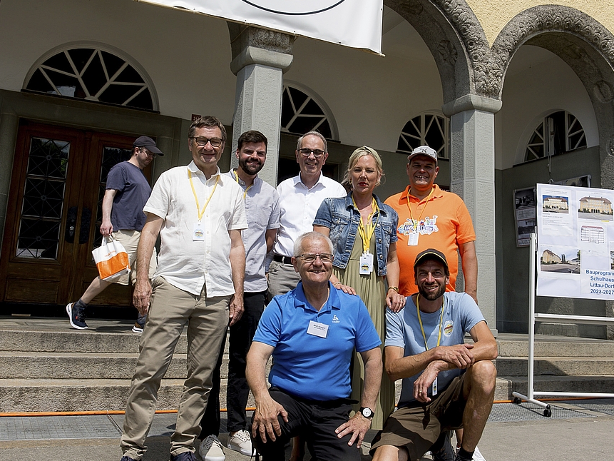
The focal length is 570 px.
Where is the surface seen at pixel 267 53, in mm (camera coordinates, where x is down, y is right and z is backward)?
(-1707, -386, -5477)

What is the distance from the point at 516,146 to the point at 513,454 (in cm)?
772

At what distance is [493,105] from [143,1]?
407 cm

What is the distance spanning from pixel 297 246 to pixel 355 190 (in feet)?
2.28

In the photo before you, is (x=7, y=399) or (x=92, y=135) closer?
(x=7, y=399)

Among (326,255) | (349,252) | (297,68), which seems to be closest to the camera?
(326,255)

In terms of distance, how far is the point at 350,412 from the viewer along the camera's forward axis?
283 cm

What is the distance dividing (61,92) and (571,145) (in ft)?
25.3

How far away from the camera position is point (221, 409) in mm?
4437

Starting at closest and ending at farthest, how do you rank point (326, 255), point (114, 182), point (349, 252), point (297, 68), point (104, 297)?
point (326, 255) < point (349, 252) < point (114, 182) < point (104, 297) < point (297, 68)

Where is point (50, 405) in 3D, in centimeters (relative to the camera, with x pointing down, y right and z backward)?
(122, -179, -398)

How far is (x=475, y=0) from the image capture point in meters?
6.74

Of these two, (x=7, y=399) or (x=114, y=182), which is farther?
(x=114, y=182)

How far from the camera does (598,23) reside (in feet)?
24.7

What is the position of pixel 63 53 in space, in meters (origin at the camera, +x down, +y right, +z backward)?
(-2.31, -3.17, -7.43)

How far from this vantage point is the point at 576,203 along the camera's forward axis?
548cm

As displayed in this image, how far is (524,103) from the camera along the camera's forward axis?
33.3 feet

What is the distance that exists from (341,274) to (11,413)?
8.15 ft

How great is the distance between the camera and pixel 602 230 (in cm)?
552

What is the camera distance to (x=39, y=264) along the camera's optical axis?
714 cm

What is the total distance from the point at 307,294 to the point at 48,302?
17.6ft

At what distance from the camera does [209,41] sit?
26.4 feet
